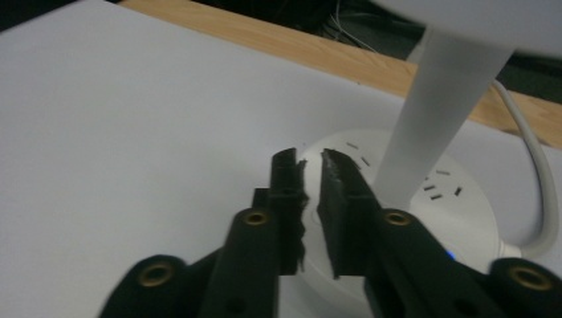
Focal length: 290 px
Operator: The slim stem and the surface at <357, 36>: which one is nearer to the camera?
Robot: the slim stem
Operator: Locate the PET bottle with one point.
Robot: no PET bottle in view
